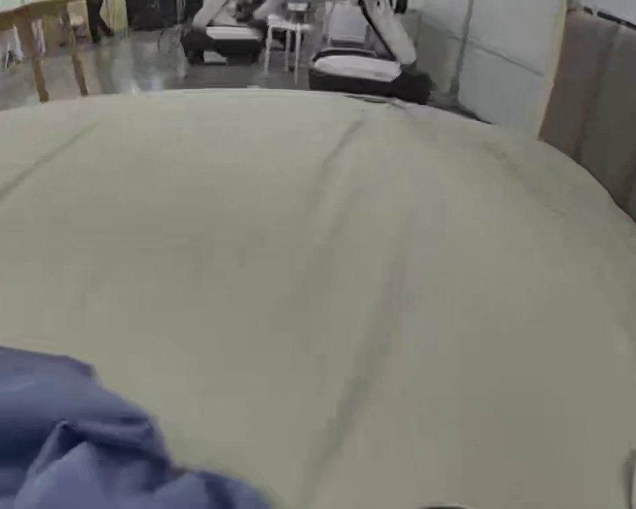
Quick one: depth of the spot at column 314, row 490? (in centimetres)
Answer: Roughly 14.1cm.
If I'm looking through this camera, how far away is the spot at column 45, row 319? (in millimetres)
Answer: Roughly 181mm.
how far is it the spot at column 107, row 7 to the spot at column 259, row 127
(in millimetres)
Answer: Roughly 7301mm.
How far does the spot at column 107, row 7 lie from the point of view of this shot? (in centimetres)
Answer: Roughly 521.5cm.
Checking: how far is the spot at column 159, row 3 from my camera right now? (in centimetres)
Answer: Roughly 554.3cm.
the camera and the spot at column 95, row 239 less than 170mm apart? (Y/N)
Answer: N.
